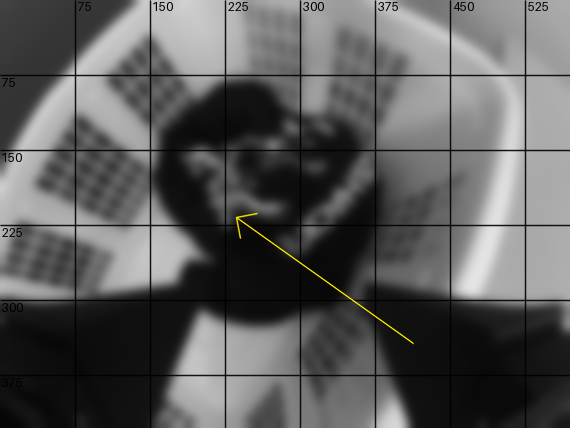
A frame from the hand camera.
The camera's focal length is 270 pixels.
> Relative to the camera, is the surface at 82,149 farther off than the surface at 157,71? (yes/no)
No
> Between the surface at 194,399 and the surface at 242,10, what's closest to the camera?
The surface at 242,10
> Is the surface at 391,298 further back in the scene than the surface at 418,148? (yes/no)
No
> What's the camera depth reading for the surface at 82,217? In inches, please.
11.8 inches
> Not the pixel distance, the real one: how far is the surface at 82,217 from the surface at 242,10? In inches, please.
13.5 inches
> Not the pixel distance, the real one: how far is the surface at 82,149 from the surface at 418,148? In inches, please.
15.8 inches
